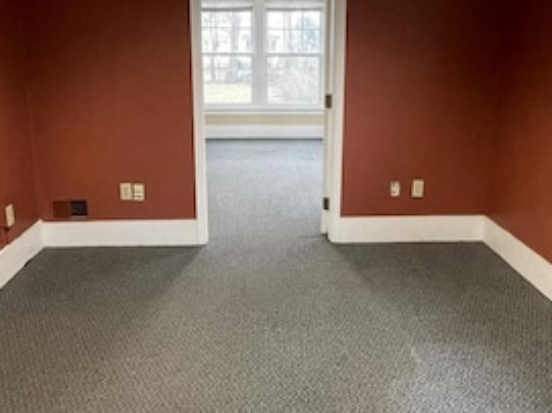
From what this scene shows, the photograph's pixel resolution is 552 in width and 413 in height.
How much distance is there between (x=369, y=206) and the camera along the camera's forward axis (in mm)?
3560

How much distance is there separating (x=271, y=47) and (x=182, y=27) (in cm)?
431

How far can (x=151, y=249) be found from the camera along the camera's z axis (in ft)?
11.6

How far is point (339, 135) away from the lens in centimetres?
338

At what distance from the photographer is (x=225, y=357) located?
2357 mm

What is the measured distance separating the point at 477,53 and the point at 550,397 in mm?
2104

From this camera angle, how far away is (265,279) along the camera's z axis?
10.1ft

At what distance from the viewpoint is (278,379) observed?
2202 millimetres

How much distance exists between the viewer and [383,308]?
2.76m

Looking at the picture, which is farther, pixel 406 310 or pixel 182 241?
pixel 182 241

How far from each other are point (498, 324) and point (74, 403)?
193 centimetres

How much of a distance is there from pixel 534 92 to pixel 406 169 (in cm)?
92

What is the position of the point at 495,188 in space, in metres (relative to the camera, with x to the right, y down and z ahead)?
(1.46, -0.14, 3.44)

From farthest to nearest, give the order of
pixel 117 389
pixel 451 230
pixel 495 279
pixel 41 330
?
pixel 451 230
pixel 495 279
pixel 41 330
pixel 117 389

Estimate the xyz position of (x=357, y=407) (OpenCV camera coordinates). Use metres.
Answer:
(0.31, 0.75, 2.04)

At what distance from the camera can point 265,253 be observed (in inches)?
136

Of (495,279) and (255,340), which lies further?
(495,279)

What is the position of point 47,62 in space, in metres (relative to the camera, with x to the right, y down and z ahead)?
(-1.41, -0.91, 3.18)

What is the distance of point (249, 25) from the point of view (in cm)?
717

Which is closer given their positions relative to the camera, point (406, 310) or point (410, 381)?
point (410, 381)

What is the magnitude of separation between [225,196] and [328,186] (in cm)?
141

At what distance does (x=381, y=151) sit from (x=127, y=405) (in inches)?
86.3

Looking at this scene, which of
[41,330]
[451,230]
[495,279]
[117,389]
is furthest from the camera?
[451,230]
